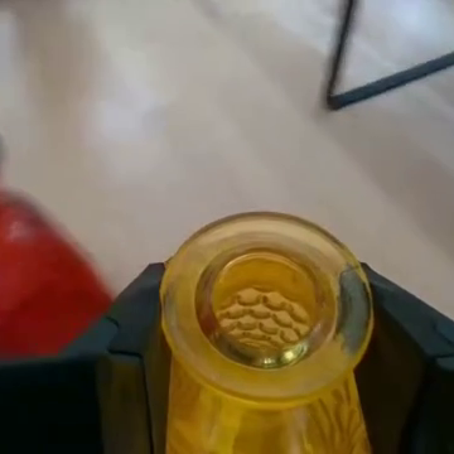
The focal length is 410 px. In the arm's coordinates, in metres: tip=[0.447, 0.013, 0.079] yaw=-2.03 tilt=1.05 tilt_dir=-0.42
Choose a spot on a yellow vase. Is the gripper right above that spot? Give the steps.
Yellow vase: at (265, 331)
Spot straight below the gripper: (257, 293)
Offset right in the picture ≈ 0.001 m
Offset up in the picture ≈ -0.015 m
Picture right, in the arm's axes = (cos(yaw), sin(yaw)) = (cos(-2.03), sin(-2.03)) = (-0.443, -0.896)
Picture up, in the arm's axes = (-sin(yaw), cos(yaw)) = (0.896, -0.443)
Move = offset right × picture right + offset up × picture up = 0.001 × (-0.443, -0.896) + (-0.015) × (0.896, -0.443) = (-0.014, 0.006) m
New position = tip + move = (0.447, 0.013) + (-0.014, 0.006) = (0.433, 0.019) m
Distance to move = √((-0.014)² + 0.006²) = 0.015 m
Lined up (within 0.02 m)? 0.015 < 0.02, so yes
